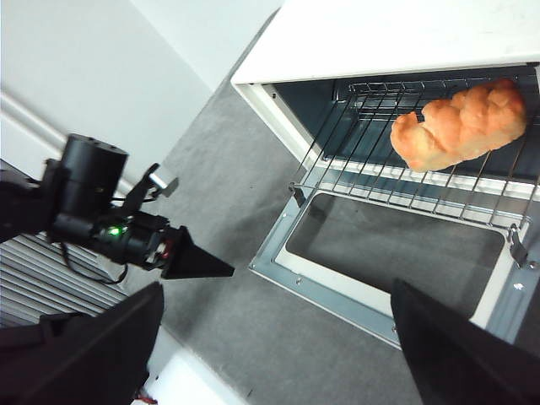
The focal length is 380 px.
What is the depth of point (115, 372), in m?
0.092
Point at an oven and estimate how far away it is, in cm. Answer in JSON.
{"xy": [406, 34], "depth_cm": 27.7}
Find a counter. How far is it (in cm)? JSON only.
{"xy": [211, 337], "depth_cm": 50.6}
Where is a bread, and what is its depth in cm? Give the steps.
Pixel: (460, 124)
Endpoints: (449, 98), (470, 159)
Size in the image = sqrt((470 - 449)^2 + (159 - 98)^2) = 65 px
Real size ≈ 5.4 cm
Depth = focal length * real size / size in the image = 380 * 5.4 / 65 = 31.6 cm
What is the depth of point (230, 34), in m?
1.353
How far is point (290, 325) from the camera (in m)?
0.446
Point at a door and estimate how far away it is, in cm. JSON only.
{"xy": [380, 252], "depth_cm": 43.2}
